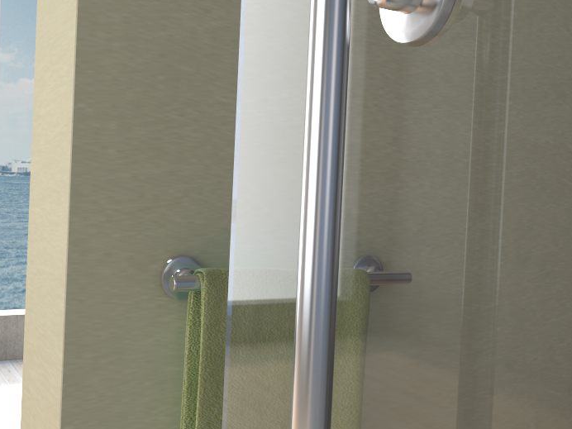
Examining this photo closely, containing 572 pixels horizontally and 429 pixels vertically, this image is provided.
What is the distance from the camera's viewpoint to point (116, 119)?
732 mm

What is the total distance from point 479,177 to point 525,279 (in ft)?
0.14

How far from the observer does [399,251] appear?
1.01 feet

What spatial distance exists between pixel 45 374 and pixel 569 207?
673 millimetres

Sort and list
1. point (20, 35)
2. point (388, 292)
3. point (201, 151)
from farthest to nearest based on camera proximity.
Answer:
1. point (20, 35)
2. point (201, 151)
3. point (388, 292)

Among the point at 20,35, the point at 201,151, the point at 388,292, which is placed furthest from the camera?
the point at 20,35

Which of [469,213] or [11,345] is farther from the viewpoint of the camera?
[11,345]

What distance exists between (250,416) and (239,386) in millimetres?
21

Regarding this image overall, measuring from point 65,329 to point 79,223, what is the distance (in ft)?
0.34

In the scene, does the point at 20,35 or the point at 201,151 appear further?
the point at 20,35

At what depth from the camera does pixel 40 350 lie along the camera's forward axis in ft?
2.66

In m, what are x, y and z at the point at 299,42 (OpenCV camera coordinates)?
(0.01, -0.09, 0.39)

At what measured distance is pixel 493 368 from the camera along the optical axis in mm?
259

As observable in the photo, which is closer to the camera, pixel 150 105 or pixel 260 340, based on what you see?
pixel 260 340

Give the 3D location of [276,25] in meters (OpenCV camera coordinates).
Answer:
(-0.01, -0.11, 0.41)

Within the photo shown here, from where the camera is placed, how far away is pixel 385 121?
318 millimetres

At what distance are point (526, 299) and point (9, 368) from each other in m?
4.28

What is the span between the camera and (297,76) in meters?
0.39

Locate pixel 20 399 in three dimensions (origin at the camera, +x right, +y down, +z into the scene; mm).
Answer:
(-1255, 876, 3551)

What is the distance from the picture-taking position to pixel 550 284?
24cm

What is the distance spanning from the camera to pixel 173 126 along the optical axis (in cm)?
76

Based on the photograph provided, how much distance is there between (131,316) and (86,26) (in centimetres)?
29

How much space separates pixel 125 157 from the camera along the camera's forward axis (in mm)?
738
